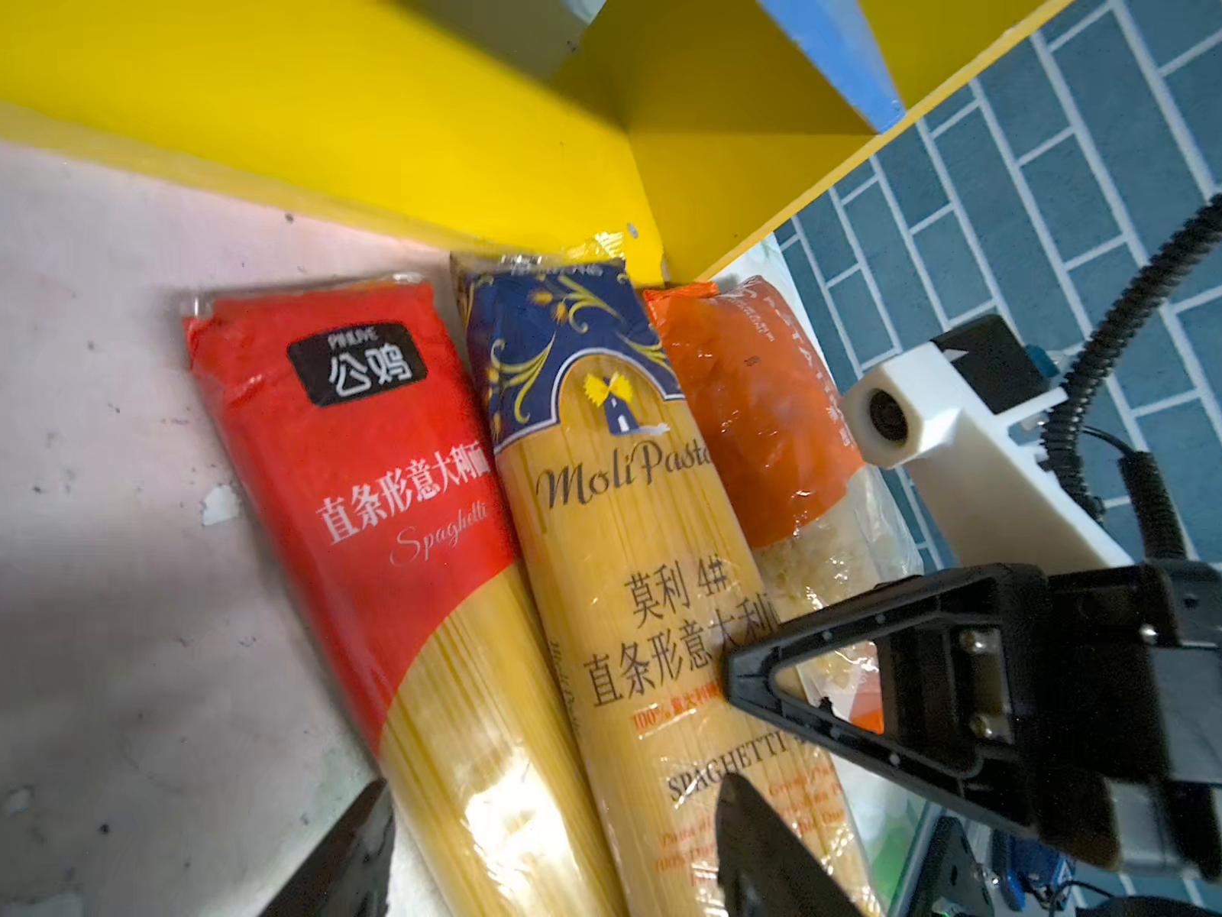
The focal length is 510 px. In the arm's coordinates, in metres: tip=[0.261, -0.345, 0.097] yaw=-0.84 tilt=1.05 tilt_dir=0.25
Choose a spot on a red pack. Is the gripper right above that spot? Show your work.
Red pack: at (363, 477)
Where the gripper would land: (370, 779)
Gap right in the picture ≈ -0.024 m
Gap up in the picture ≈ 0.074 m
Picture right, in the arm's axes = (cos(yaw), sin(yaw)) = (cos(-0.84), sin(-0.84)) = (0.667, -0.745)
Picture up, in the arm's axes = (-sin(yaw), cos(yaw)) = (0.745, 0.667)
Move = gap right × picture right + gap up × picture up = -0.024 × (0.667, -0.745) + 0.074 × (0.745, 0.667) = (0.039, 0.067) m
Goal = tip + move = (0.261, -0.345) + (0.039, 0.067) = (0.300, -0.278) m
Length of the move = √(0.039² + 0.067²) = 0.078 m
Lined up (within 0.02 m)? 0.078 ≥ 0.02, so no
